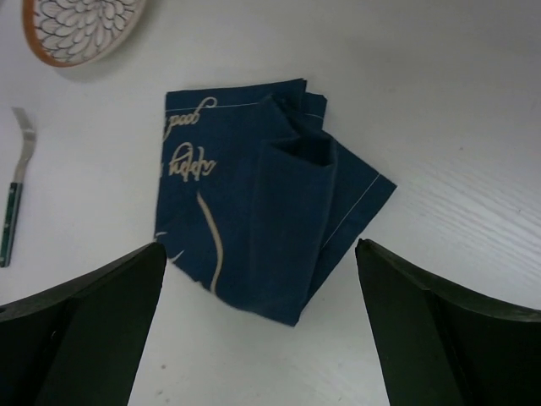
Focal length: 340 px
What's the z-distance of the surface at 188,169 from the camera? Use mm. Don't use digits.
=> Three hundred thirty millimetres
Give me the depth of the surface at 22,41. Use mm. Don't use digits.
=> Four hundred seventy-eight millimetres
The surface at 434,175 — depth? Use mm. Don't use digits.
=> Two hundred sixty-four millimetres
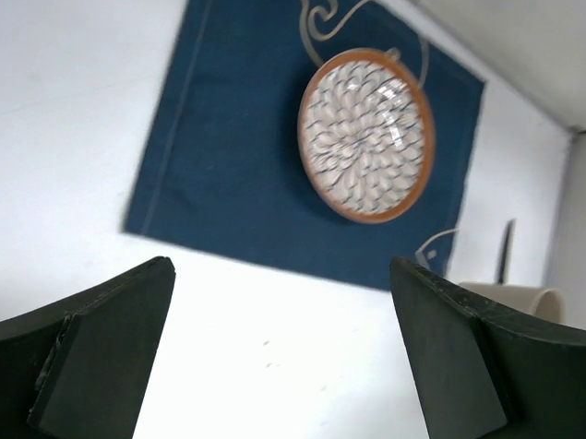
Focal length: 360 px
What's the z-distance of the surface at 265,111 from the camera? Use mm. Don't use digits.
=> Four hundred one millimetres
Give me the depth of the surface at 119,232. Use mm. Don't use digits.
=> Three hundred thirty-six millimetres
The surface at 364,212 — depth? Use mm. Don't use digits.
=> Four hundred forty-one millimetres
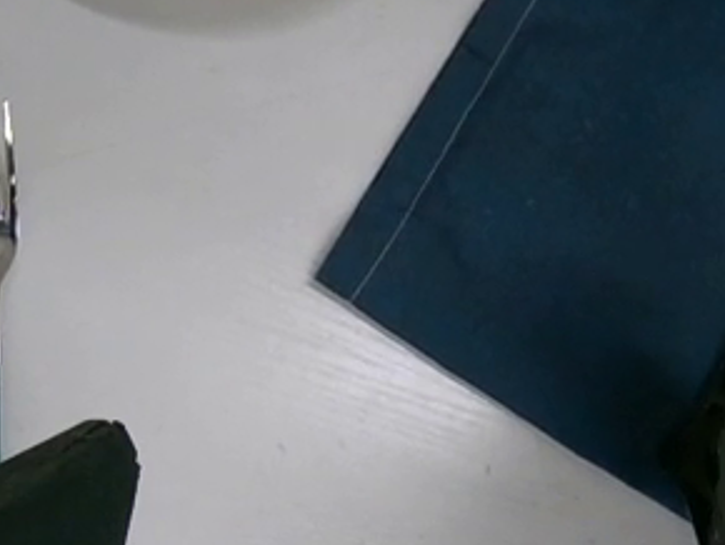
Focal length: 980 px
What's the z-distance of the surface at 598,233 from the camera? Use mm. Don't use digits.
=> Four hundred fifty-three millimetres
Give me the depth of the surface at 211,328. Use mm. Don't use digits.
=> Four hundred three millimetres
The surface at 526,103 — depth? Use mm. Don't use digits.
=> Four hundred sixty-one millimetres
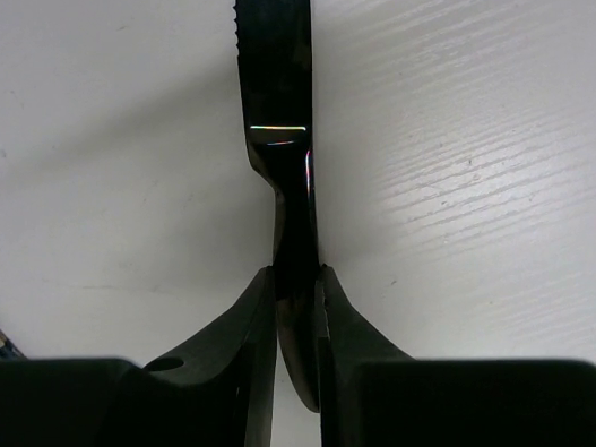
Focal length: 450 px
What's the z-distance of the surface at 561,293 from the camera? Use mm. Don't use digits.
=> One hundred fifty-three millimetres
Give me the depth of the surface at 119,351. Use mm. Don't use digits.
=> One hundred seventy-nine millimetres
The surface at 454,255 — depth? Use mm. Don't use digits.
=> One hundred forty-eight millimetres
